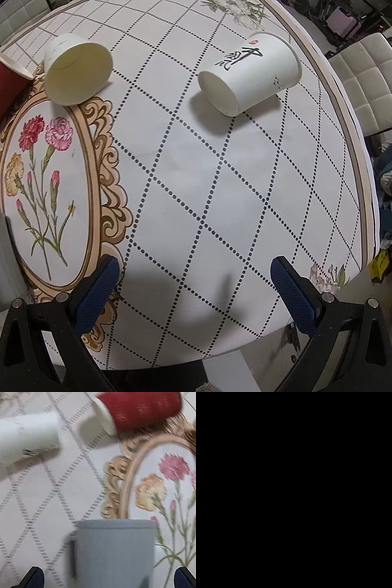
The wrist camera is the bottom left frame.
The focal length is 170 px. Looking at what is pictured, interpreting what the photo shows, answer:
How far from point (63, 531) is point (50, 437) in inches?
4.82

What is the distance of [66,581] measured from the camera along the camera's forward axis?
7.63 inches

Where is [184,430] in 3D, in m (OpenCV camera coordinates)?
(0.145, -0.109, 0.246)

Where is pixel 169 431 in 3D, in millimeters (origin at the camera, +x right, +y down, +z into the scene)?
(113, -100, 245)

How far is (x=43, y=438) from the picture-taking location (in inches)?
7.83

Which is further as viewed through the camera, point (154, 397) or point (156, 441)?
point (156, 441)

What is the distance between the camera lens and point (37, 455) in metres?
0.242

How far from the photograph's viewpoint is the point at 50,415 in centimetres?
19.7

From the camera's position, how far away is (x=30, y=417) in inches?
7.57

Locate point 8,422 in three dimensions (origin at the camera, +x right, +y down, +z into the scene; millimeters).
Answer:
(-116, -93, 184)

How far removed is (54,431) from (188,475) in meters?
0.198

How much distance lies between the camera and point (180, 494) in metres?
0.218

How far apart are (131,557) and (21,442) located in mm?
183

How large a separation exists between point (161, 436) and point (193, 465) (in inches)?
2.68

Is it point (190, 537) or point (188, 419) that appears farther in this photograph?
point (188, 419)

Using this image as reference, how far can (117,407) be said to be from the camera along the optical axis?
0.190 metres

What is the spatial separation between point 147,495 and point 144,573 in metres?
0.115

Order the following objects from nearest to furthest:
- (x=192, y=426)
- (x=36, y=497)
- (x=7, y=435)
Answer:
1. (x=7, y=435)
2. (x=36, y=497)
3. (x=192, y=426)

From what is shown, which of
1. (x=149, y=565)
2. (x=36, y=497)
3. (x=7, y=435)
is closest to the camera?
(x=149, y=565)

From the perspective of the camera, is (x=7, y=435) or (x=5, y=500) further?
(x=5, y=500)

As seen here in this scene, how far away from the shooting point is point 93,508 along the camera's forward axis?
0.714 feet

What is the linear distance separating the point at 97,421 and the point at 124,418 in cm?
6.8

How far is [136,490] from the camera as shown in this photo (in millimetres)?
221
